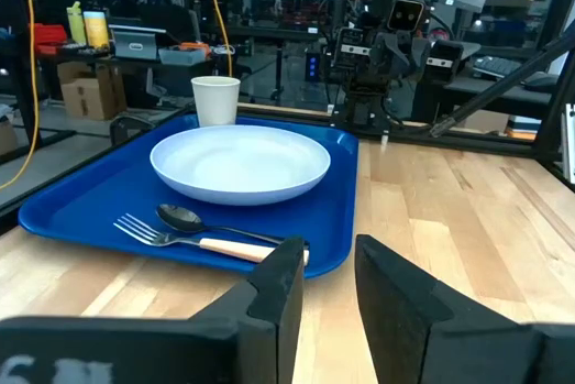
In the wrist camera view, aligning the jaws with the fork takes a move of 0.05 metres left and 0.12 metres down.
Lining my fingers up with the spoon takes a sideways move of 0.14 metres left.
